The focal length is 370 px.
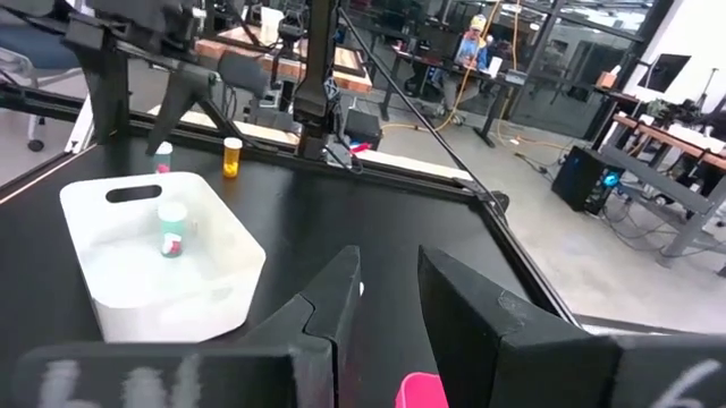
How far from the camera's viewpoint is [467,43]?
3.673m

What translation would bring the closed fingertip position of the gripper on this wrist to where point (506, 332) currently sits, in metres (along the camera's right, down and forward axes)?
(0.013, 0.003, -0.049)

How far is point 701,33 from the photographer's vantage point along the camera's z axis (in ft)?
12.825

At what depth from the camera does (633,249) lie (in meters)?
2.674

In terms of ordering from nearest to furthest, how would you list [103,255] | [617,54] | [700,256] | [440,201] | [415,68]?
1. [103,255]
2. [440,201]
3. [700,256]
4. [415,68]
5. [617,54]

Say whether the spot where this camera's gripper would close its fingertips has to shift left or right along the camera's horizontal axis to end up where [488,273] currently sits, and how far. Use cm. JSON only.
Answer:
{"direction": "right", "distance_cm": 18.1}

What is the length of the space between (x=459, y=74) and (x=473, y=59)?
0.662ft

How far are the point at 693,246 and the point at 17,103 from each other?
3588 mm

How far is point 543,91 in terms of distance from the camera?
15.259 feet

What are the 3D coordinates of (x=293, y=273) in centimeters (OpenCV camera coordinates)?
(-8.3, 9.0, 45.2)

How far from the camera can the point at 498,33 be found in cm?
423.8

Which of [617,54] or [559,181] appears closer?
[559,181]

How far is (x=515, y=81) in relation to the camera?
3.888 metres

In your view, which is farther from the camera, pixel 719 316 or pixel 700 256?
pixel 700 256

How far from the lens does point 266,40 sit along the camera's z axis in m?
1.806

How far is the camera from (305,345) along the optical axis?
0.180 ft

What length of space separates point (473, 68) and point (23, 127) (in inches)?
142.73

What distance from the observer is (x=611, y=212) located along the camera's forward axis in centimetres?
317.9

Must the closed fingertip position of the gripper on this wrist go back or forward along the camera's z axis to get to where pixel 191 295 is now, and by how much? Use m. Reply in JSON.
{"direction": "forward", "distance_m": 0.185}

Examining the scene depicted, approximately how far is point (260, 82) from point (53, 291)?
0.931 feet

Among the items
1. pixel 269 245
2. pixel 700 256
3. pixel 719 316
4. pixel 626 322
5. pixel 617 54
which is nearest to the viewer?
pixel 269 245

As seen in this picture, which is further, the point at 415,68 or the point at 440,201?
the point at 415,68

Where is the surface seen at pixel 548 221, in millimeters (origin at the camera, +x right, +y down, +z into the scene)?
(1414, 162, 2762)

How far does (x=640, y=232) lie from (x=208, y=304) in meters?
3.530

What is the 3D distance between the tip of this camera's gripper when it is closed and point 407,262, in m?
0.431

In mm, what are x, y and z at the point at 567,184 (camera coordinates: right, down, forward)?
(1818, -139, 3216)

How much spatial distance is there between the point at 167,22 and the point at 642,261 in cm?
314.7
